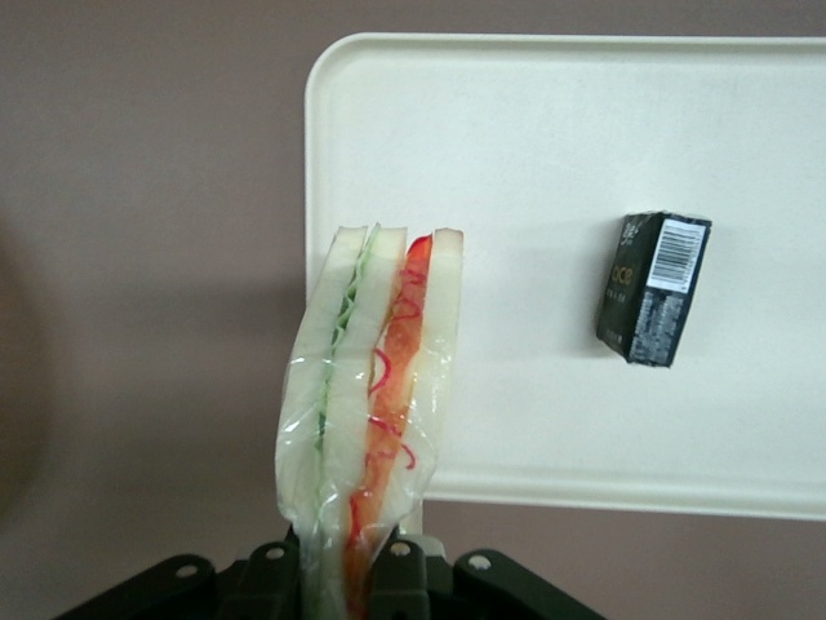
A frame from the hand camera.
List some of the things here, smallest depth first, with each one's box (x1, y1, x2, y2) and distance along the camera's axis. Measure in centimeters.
small black box: [596, 212, 711, 367]; 23.7 cm
white tray: [306, 35, 826, 519]; 28.4 cm

